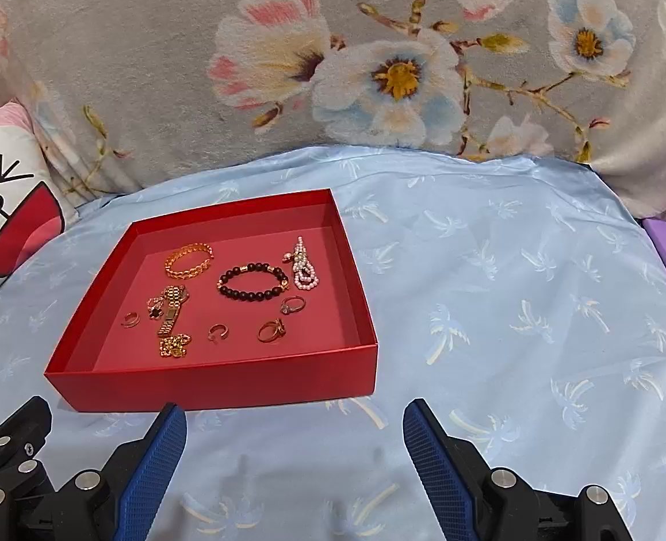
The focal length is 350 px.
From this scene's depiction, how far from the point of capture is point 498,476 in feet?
0.219

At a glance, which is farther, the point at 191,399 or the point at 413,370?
the point at 413,370

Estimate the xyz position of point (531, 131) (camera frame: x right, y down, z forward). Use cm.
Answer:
(31.9, -23.0, 47.5)

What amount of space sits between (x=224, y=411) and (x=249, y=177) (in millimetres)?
356

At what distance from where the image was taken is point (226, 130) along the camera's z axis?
511mm

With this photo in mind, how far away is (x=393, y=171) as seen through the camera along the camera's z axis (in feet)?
1.576

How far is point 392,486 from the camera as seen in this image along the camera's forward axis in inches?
7.00

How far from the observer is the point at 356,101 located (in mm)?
479

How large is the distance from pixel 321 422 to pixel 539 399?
160 millimetres

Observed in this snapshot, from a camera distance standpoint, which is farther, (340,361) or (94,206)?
(94,206)

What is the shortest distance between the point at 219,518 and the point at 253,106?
50.6 centimetres

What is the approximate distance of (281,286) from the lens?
329 millimetres

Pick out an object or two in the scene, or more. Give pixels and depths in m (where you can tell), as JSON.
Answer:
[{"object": "gold chain", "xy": [174, 345]}, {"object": "gold watch", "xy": [171, 307], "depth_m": 0.314}, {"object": "shallow red tray", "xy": [211, 382], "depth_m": 0.208}, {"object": "grey floral blanket", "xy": [293, 46], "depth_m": 0.415}, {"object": "dark bead bracelet", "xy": [252, 283]}, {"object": "pearl strand", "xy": [305, 267]}]

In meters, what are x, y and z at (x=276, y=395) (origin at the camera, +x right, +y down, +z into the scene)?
(-0.036, 0.082, 0.222)

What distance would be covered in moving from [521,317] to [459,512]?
26.3 cm

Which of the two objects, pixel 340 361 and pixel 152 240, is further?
pixel 152 240

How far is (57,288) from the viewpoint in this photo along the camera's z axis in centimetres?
37.0

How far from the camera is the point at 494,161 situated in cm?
52.1
